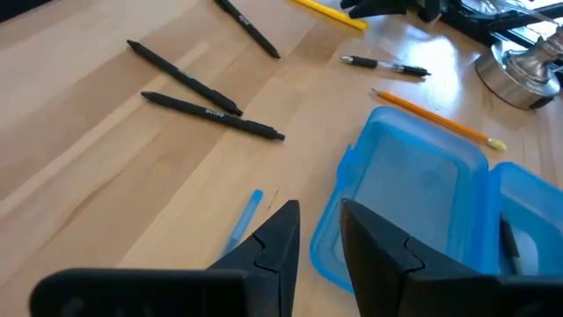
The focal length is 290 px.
Length of the straight line joining the thin blue pen @ x=242, y=221 and point x=365, y=177?
Options: 14 centimetres | 6 centimetres
14 centimetres
Report the point-to-point distance between point x=253, y=230 and point x=66, y=148.
Options: 24 centimetres | 17 centimetres
17 centimetres
Not the pixel distance, the real one: how far is point x=491, y=224 from point x=310, y=109?
Options: 22 centimetres | 41 centimetres
22 centimetres
How far is point x=365, y=252 to point x=5, y=125?
Options: 15 centimetres | 8 centimetres | 29 centimetres
29 centimetres
Could you estimate how far the thin blue pen @ x=242, y=221 is from the camera?
Options: 24 centimetres | 9 centimetres | 15 centimetres
24 centimetres
camera to point x=365, y=252 distance pls
Options: 5 centimetres | 7 centimetres
7 centimetres
